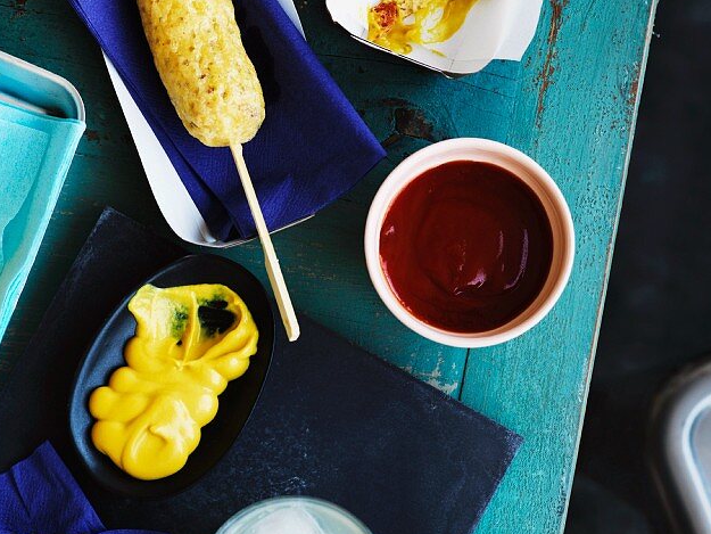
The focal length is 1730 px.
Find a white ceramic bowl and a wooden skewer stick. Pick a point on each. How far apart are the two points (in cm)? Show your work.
White ceramic bowl: at (527, 178), depth ~ 76.4 cm
Wooden skewer stick: at (266, 247), depth ~ 75.8 cm
Gap in the image plane ~ 11.9 cm
Depth gap = 76.4 - 75.8 = 0.6 cm
Distance = sqrt(gap in the image plane**2 + depth gap**2) = sqrt(11.9**2 + 0.6**2) = 11.9 cm
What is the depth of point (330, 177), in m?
0.77
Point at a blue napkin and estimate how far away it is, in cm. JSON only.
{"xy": [280, 57], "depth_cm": 77.7}
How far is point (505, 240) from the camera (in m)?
0.77
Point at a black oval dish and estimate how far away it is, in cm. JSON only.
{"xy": [228, 401], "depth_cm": 76.2}
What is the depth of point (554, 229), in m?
0.76
